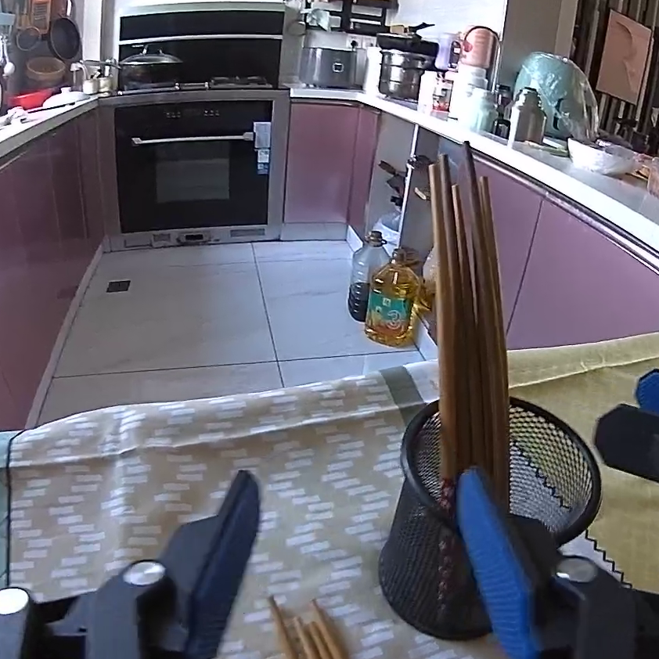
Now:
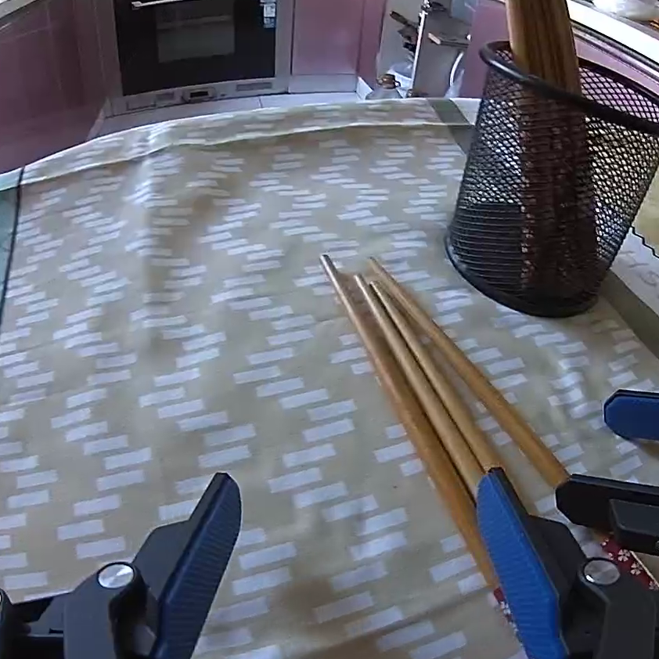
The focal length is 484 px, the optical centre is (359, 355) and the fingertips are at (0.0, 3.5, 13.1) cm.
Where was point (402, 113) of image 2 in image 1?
[356, 398]
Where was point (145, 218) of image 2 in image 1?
[119, 536]
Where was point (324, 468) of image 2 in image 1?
out of view
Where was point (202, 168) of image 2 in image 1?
[167, 478]
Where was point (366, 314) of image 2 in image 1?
[301, 656]
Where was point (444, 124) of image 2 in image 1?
[396, 408]
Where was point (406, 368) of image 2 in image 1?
out of view
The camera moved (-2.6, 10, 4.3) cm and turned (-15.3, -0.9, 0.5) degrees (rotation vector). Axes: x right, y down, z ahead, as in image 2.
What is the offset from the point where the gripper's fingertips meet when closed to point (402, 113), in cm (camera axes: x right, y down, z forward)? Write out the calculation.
Same point in image 1: (356, 398)
Lens distortion: too large to triangulate
Depth ≈ 28.9 cm
Right of the camera ≈ 2.9 cm
Down from the camera ≈ -16.0 cm
From the fingertips = (right, down, depth) − fingertips = (2.9, -16.0, 28.9) − (0.0, 3.5, 13.1) = (2.9, -19.5, 15.8) cm
Between the fingers? no
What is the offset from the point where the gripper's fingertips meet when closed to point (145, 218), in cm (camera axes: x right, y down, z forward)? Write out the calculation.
Same point in image 1: (119, 536)
Lens distortion: too large to triangulate
Depth ≈ 20.3 cm
Right of the camera ≈ -10.0 cm
Down from the camera ≈ -6.4 cm
From the fingertips = (right, down, depth) − fingertips = (-10.0, -6.4, 20.3) − (0.0, 3.5, 13.1) = (-10.0, -9.9, 7.2) cm
Between the fingers? no
